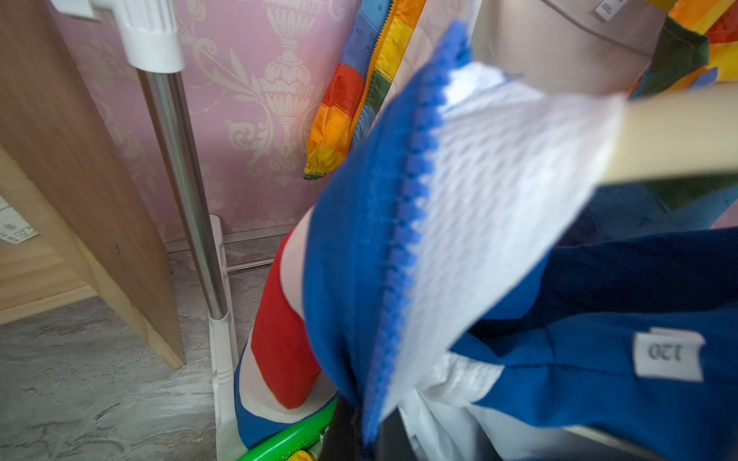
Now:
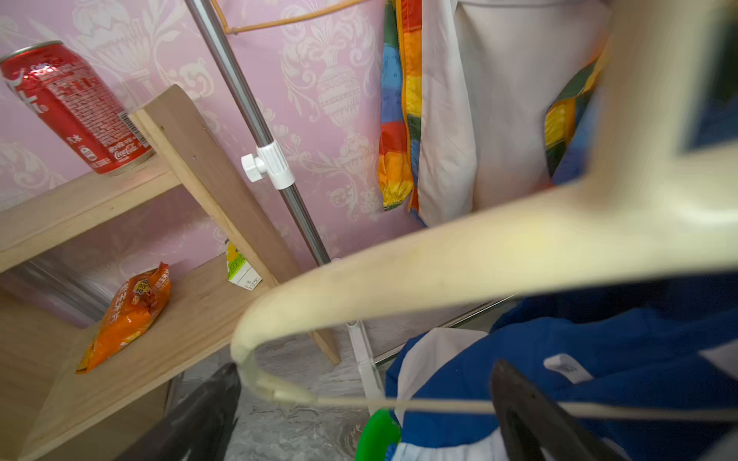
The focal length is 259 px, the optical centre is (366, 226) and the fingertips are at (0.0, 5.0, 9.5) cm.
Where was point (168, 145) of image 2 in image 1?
out of view
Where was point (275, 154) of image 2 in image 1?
out of view
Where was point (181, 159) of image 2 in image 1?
out of view
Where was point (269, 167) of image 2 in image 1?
[124, 7]
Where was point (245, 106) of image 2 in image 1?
out of view
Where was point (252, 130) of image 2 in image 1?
out of view
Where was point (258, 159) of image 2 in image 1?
out of view
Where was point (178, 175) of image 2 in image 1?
out of view
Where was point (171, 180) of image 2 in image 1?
out of view
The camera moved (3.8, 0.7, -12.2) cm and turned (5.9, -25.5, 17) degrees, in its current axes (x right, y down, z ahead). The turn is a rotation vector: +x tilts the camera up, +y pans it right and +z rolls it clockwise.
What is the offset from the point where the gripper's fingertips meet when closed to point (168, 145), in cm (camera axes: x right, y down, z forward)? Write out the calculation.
In image 1: out of view, so can't triangulate
Depth by eye ≈ 23.3 cm
Right of the camera ≈ -17.8 cm
Down from the camera ≈ -6.9 cm
Offset = (right, down, depth) - fingertips = (-17.8, -6.9, 23.3) - (0.0, 5.0, 9.5) = (-17.8, -11.9, 13.8) cm
Between the fingers? no
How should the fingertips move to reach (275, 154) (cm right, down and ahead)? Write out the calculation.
In image 1: out of view, so can't triangulate
Depth by eye ≈ 29.1 cm
Right of the camera ≈ -10.2 cm
Down from the camera ≈ -7.6 cm
Offset = (right, down, depth) - fingertips = (-10.2, -7.6, 29.1) - (0.0, 5.0, 9.5) = (-10.2, -12.6, 19.6) cm
Between the fingers? no
